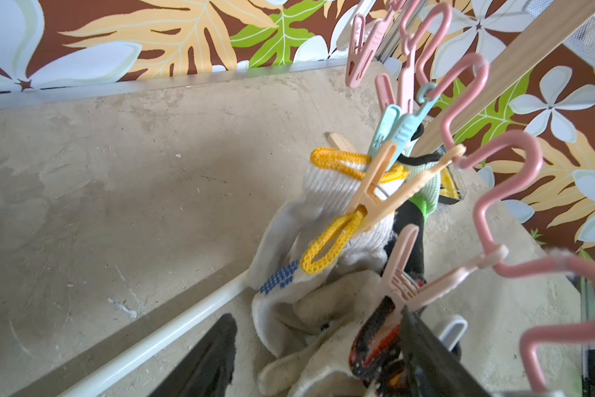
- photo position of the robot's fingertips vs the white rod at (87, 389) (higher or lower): higher
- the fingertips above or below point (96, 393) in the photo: above
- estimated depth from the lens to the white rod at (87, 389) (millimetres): 169
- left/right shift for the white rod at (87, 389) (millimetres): left by 161
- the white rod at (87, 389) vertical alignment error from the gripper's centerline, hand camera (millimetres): down by 104
